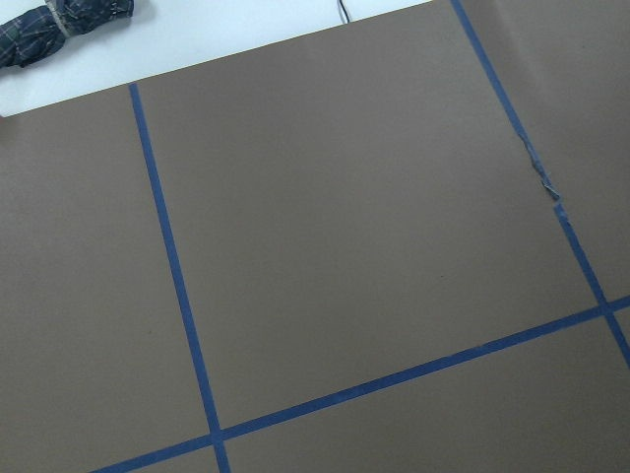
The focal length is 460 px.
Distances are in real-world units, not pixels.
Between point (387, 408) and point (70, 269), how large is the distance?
13.81 inches

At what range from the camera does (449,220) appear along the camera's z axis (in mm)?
483

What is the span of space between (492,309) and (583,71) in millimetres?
305

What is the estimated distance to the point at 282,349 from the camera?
0.451 m

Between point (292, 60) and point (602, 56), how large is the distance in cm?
36.4

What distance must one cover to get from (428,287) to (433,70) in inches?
10.02

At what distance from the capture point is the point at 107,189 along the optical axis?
1.634ft

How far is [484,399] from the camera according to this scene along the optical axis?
0.435 metres

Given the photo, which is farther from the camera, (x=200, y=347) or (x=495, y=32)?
(x=495, y=32)

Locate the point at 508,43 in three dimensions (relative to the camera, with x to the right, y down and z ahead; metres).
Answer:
(0.228, -0.230, 0.539)

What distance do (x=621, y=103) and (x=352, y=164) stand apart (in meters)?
0.315

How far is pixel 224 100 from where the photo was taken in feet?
1.722

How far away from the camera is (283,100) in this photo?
1.719 ft

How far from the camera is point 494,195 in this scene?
489 mm

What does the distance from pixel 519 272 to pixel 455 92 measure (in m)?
0.215

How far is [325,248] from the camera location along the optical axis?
477mm

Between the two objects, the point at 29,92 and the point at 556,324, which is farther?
the point at 29,92

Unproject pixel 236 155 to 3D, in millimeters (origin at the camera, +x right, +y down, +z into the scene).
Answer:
(-87, -92, 506)

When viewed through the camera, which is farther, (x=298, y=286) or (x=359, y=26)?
(x=359, y=26)

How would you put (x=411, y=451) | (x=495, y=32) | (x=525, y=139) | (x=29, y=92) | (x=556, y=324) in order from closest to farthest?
(x=411, y=451) < (x=556, y=324) < (x=525, y=139) < (x=495, y=32) < (x=29, y=92)

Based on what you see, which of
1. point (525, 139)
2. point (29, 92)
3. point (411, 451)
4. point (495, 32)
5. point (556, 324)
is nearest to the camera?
point (411, 451)

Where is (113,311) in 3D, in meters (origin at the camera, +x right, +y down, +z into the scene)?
(-0.204, 0.074, 0.463)

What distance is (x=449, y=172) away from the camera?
497mm
